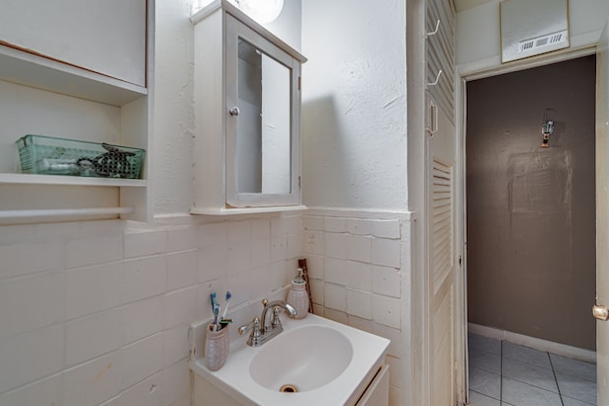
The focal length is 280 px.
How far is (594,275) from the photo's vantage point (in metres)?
2.05

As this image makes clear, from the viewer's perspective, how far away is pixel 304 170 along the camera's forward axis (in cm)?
130

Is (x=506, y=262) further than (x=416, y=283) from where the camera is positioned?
Yes

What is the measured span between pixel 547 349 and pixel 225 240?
2755 millimetres

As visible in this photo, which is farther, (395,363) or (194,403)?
(395,363)

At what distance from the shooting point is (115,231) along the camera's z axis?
67cm

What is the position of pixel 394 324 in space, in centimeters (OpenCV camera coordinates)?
(34, 46, 106)

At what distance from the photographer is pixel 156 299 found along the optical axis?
76 cm

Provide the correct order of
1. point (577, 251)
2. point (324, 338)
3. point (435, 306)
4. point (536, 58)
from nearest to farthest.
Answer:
1. point (324, 338)
2. point (435, 306)
3. point (536, 58)
4. point (577, 251)

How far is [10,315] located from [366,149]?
1107 millimetres

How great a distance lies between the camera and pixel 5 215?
0.45 metres

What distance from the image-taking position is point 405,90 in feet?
3.39

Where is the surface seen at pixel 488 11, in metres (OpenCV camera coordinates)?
(1.07, -1.12, 1.61)

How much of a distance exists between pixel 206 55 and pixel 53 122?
0.44m

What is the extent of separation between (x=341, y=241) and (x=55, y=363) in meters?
0.93

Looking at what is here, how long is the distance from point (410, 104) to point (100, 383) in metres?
1.27

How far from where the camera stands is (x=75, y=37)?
0.50 m

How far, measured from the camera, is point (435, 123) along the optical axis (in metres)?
1.16

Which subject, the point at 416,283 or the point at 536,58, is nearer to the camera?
the point at 416,283

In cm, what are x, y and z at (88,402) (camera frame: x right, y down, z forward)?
(-51, 47, 65)

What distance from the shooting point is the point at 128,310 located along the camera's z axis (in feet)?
2.31

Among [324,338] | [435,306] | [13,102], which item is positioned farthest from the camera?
[435,306]

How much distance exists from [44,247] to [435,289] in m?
1.34
